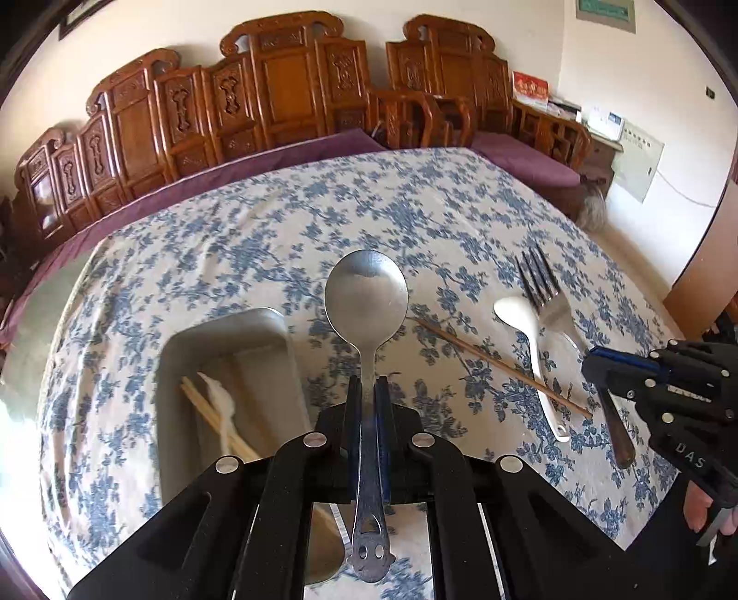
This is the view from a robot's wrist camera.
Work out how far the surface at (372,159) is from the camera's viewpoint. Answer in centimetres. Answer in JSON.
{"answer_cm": 56.2}
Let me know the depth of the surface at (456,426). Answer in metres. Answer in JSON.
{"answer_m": 0.213}
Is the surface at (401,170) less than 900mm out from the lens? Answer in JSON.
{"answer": true}
